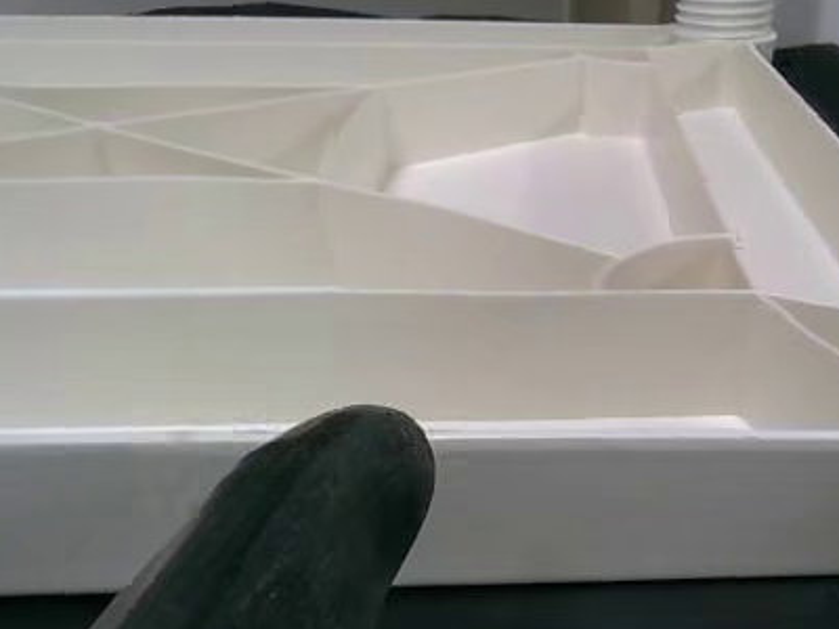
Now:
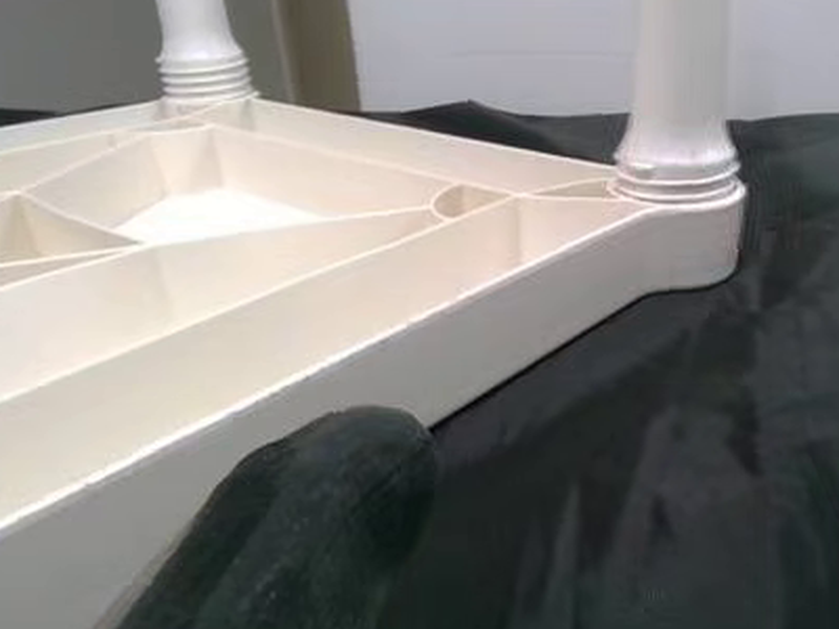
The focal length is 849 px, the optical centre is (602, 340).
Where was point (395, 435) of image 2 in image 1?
on the gripper
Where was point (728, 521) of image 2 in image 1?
out of view
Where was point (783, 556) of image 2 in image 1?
out of view
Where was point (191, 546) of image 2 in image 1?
on the gripper
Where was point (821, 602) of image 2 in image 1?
out of view
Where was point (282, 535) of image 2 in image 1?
on the gripper
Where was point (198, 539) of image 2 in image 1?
on the gripper
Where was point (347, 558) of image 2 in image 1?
on the gripper
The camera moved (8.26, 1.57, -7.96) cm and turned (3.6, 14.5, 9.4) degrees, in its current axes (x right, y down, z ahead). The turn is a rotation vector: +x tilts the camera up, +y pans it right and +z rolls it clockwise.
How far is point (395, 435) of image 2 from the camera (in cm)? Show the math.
Same point in image 1: it moves with the camera, so can't triangulate
Depth by eye ≈ 9.1 cm
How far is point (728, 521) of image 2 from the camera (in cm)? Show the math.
Same point in image 1: out of view, so can't triangulate
Depth by eye ≈ 19.6 cm
